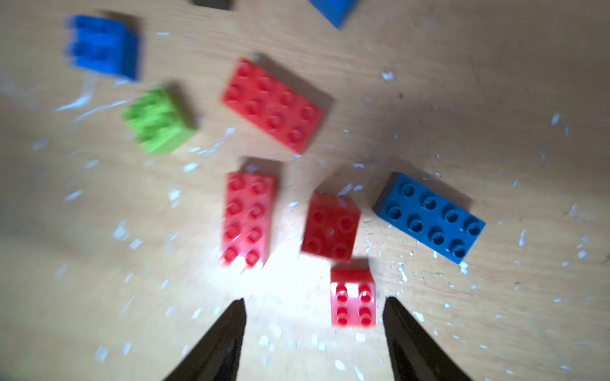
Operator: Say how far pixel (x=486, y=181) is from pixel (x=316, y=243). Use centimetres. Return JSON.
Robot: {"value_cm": 13.1}
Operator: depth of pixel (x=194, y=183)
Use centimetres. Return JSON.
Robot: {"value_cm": 17.0}
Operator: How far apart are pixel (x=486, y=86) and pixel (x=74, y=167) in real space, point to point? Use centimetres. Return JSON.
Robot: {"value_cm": 32.2}
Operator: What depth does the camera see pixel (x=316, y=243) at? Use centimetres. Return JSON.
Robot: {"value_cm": 12.8}
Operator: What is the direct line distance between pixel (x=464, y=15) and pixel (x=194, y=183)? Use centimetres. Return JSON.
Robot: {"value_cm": 22.4}
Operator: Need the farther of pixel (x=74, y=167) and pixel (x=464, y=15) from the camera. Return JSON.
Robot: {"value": "pixel (x=74, y=167)"}
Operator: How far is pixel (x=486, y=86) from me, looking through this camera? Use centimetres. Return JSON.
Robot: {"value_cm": 14.7}
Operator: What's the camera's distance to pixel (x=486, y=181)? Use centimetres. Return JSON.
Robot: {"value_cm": 15.4}
